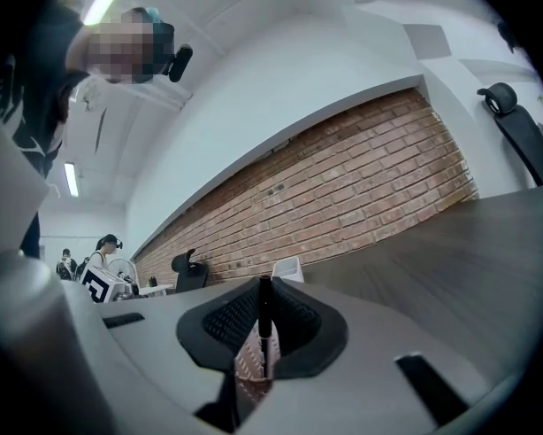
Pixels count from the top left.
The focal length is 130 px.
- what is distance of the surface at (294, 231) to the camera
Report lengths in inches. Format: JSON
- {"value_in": 28.0}
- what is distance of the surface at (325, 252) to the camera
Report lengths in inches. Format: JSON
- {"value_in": 24.9}
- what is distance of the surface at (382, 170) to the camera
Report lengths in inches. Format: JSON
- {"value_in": 20.4}
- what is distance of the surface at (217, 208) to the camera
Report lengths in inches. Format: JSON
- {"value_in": 39.0}
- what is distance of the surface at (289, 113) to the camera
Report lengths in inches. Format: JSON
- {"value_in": 23.3}
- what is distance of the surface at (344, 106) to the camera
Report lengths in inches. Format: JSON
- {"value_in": 20.3}
